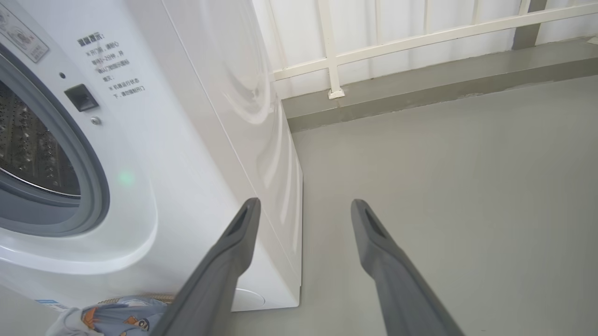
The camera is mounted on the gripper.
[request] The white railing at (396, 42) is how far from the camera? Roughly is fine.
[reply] 88 centimeters.
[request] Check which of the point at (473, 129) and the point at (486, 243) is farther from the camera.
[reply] The point at (473, 129) is the more distant one.
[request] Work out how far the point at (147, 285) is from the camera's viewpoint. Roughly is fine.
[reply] About 38 centimeters from the camera.
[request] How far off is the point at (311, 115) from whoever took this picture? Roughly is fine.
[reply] Roughly 95 centimeters from the viewpoint.
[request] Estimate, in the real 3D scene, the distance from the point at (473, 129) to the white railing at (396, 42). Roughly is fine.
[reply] Around 43 centimeters.
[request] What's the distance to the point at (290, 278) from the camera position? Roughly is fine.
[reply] I'd estimate 40 centimeters.
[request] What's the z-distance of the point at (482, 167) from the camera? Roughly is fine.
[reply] 59 centimeters, roughly.
